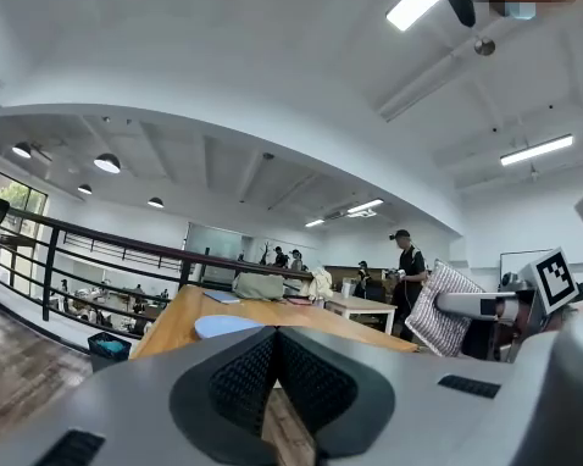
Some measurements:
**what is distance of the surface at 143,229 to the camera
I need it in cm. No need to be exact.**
It's 492 cm away.

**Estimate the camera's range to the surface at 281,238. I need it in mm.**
I'd estimate 6287 mm.

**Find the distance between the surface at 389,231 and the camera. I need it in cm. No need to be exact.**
The camera is 523 cm from the surface at 389,231.

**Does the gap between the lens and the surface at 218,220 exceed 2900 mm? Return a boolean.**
True

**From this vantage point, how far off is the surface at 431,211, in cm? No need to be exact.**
That's 278 cm.

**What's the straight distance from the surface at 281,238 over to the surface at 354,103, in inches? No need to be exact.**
About 183 in apart.

